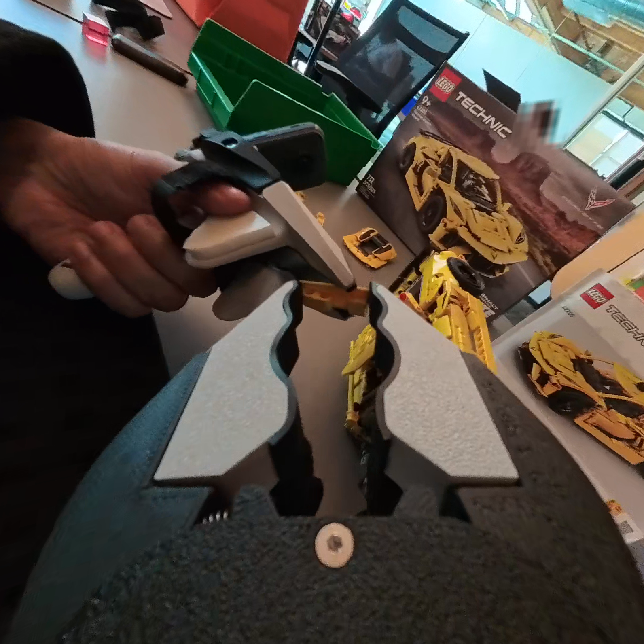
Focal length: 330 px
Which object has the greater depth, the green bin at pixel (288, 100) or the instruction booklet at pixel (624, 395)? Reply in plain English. Probably the green bin.
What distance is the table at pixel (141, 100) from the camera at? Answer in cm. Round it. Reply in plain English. About 46 cm from the camera.
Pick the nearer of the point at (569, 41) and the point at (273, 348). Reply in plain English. Pretty sure it's the point at (273, 348).
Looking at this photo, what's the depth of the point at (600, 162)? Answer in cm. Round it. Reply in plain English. I'd estimate 328 cm.
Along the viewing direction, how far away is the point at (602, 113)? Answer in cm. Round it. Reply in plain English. I'd estimate 315 cm.
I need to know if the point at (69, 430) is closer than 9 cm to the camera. Nope.
